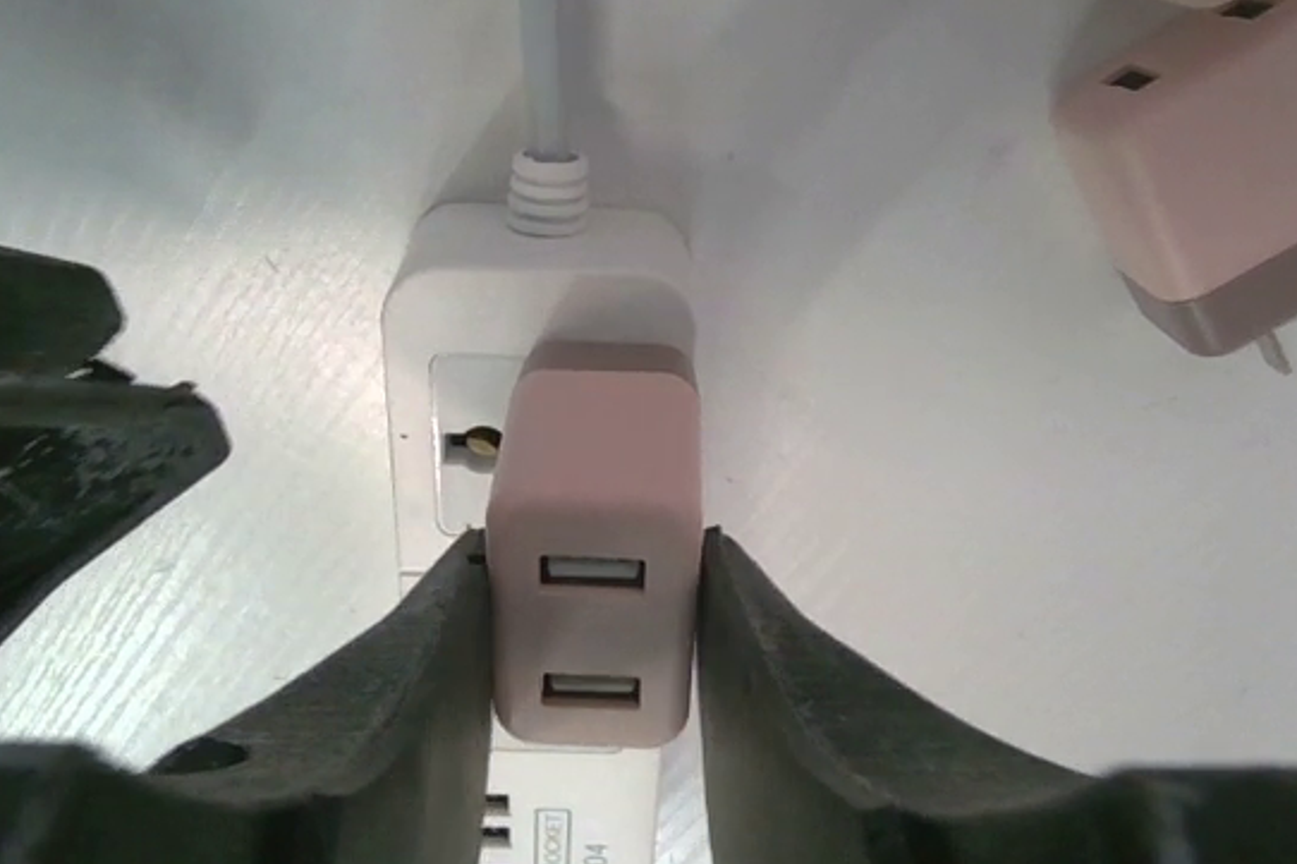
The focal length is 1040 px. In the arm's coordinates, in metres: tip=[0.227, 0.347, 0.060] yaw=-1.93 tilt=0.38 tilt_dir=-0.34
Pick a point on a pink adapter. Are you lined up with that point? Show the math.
Pink adapter: pixel (1245, 142)
Going straight down, the gripper lands at: (598, 548)
Error right in the picture ≈ 0.093 m
Error up in the picture ≈ 0.052 m
Picture right, in the arm's axes = (cos(yaw), sin(yaw)) = (cos(-1.93), sin(-1.93)) = (-0.352, -0.936)
Picture up, in the arm's axes = (-sin(yaw), cos(yaw)) = (0.936, -0.352)
Move = error right · picture right + error up · picture up = 0.093 · (-0.352, -0.936) + 0.052 · (0.936, -0.352) = (0.016, -0.105) m
Goal = tip + move = (0.227, 0.347) + (0.016, -0.105) = (0.243, 0.242) m
Length of the move = √(0.016² + (-0.105)²) = 0.106 m
Lined up (within 0.02 m)? 0.106 ≥ 0.02, so no
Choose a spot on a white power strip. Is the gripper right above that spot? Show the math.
White power strip: pixel (498, 288)
Going straight down, the gripper lands at: (598, 548)
Error right in the picture ≈ -0.015 m
Error up in the picture ≈ 0.031 m
Picture right, in the arm's axes = (cos(yaw), sin(yaw)) = (cos(-1.93), sin(-1.93)) = (-0.352, -0.936)
Picture up, in the arm's axes = (-sin(yaw), cos(yaw)) = (0.936, -0.352)
Move = error right · picture right + error up · picture up = -0.015 · (-0.352, -0.936) + 0.031 · (0.936, -0.352) = (0.034, 0.003) m
Goal = tip + move = (0.227, 0.347) + (0.034, 0.003) = (0.261, 0.350) m
Length of the move = √(0.034² + 0.003²) = 0.034 m
Lined up (within 0.02 m)? 0.034 ≥ 0.02, so no
